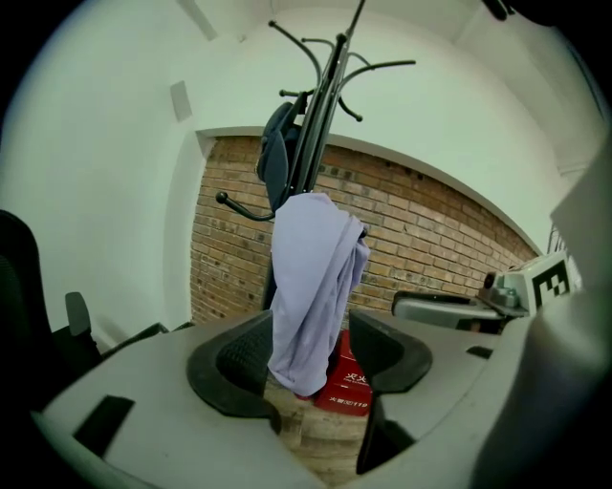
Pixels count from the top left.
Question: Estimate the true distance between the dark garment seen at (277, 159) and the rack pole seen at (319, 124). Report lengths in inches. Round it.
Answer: Somewhere around 5in.

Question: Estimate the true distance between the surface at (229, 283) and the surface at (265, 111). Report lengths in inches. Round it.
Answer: Somewhere around 37in.

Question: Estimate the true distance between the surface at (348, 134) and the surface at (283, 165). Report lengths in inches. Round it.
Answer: Somewhere around 18in.

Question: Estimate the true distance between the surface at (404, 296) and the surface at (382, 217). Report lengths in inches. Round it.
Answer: Somewhere around 23in.

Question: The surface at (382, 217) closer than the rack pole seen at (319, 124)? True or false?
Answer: False.

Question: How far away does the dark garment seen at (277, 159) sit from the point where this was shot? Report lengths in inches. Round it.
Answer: 9in or so.

